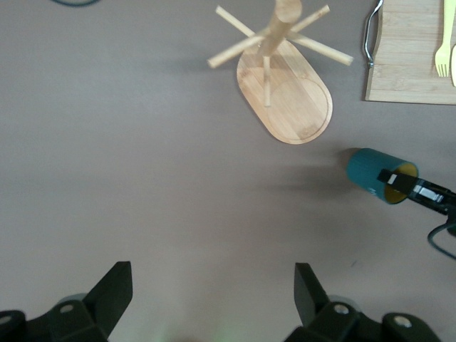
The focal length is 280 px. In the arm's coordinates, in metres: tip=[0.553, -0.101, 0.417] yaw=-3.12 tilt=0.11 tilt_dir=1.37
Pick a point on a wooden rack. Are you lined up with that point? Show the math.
Wooden rack: pixel (292, 97)
Where the gripper would land: (229, 165)
Gap right in the picture ≈ 0.126 m
Gap up in the picture ≈ 0.134 m
Picture right, in the arm's axes = (cos(yaw), sin(yaw)) = (cos(-3.12), sin(-3.12)) = (-1.000, -0.022)
Picture up, in the arm's axes = (-sin(yaw), cos(yaw)) = (0.022, -1.000)
Move = gap right × picture right + gap up × picture up = 0.126 × (-1.000, -0.022) + 0.134 × (0.022, -1.000) = (-0.123, -0.137) m
New position = tip + move = (0.553, -0.101) + (-0.123, -0.137) = (0.430, -0.238) m
Length of the move = √((-0.123)² + (-0.137)²) = 0.184 m
Lined up (within 0.02 m)? 0.184 ≥ 0.02, so no
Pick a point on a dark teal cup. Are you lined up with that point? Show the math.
Dark teal cup: pixel (372, 169)
Where the gripper would land: (229, 165)
Gap right in the picture ≈ 0.254 m
Gap up in the picture ≈ 0.003 m
Picture right, in the arm's axes = (cos(yaw), sin(yaw)) = (cos(-3.12), sin(-3.12)) = (-1.000, -0.022)
Picture up, in the arm's axes = (-sin(yaw), cos(yaw)) = (0.022, -1.000)
Move = gap right × picture right + gap up × picture up = 0.254 × (-1.000, -0.022) + 0.003 × (0.022, -1.000) = (-0.254, -0.009) m
New position = tip + move = (0.553, -0.101) + (-0.254, -0.009) = (0.299, -0.110) m
Length of the move = √((-0.254)² + (-0.009)²) = 0.254 m
Lined up (within 0.02 m)? 0.254 ≥ 0.02, so no
